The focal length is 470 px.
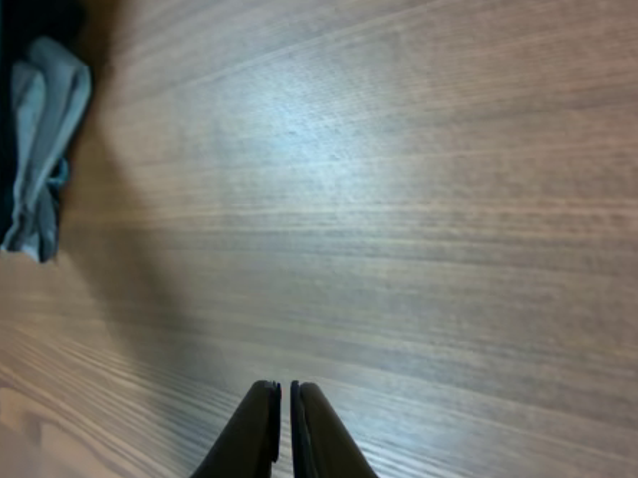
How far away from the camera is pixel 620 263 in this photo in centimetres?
19.9

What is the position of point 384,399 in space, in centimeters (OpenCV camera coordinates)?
(3.6, 9.0, 26.6)

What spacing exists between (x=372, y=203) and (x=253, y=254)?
0.094 metres

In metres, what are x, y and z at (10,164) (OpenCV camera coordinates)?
(-0.261, -0.063, 0.374)

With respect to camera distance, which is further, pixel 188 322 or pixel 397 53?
pixel 188 322

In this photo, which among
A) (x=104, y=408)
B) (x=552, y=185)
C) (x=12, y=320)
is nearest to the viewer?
(x=552, y=185)

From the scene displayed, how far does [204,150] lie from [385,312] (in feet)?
0.548

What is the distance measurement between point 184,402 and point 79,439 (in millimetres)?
196

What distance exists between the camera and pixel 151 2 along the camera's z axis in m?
0.336

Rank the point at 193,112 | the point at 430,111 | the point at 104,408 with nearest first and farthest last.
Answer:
the point at 430,111 < the point at 193,112 < the point at 104,408

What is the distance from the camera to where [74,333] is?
0.452 meters

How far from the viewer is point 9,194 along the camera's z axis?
15.11 inches

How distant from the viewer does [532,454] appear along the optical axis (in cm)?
22.7

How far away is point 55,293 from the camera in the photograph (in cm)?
46.4

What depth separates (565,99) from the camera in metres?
0.202

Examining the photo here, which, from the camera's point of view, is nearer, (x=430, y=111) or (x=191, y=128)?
(x=430, y=111)

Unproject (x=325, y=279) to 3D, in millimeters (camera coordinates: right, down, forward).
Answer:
(3, 24, 279)

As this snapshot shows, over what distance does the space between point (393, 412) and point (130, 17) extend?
34.2cm

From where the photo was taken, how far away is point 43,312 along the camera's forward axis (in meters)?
0.485

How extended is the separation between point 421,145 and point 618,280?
0.339ft

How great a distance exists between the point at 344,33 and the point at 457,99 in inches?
2.95

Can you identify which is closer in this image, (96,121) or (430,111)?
(430,111)

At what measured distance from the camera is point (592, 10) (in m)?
0.194
